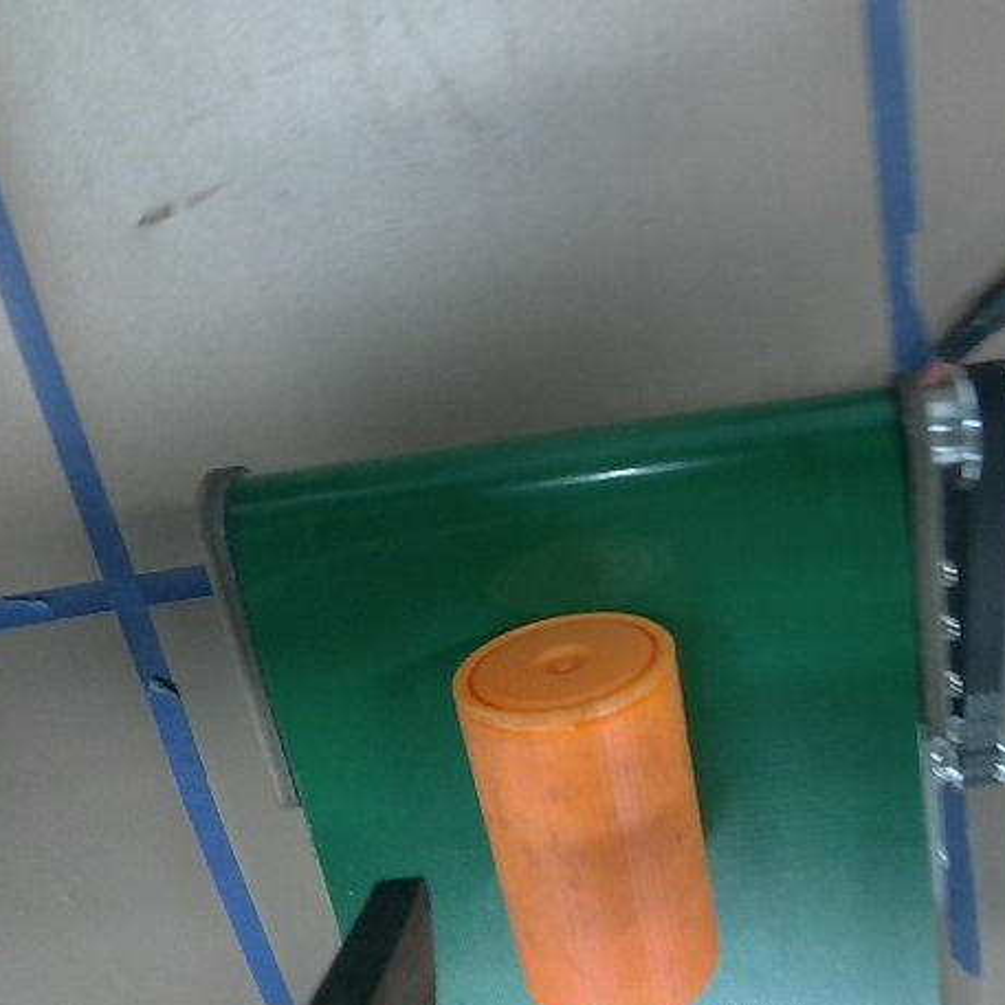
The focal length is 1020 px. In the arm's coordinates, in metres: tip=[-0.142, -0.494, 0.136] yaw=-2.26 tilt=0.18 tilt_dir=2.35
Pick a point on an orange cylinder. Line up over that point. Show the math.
Orange cylinder: at (572, 698)
Where the gripper would land: (715, 682)
Gap right in the picture ≈ -0.028 m
Gap up in the picture ≈ 0.017 m
Picture right, in the arm's axes = (cos(yaw), sin(yaw)) = (cos(-2.26), sin(-2.26)) = (-0.636, -0.772)
Picture up, in the arm's axes = (-sin(yaw), cos(yaw)) = (0.772, -0.636)
Move = gap right × picture right + gap up × picture up = -0.028 × (-0.636, -0.772) + 0.017 × (0.772, -0.636) = (0.031, 0.011) m
New position = tip + move = (-0.142, -0.494) + (0.031, 0.011) = (-0.111, -0.483) m
Length of the move = √(0.031² + 0.011²) = 0.033 m
Lined up to begin with (within 0.02 m)? 0.033 ≥ 0.02, so no
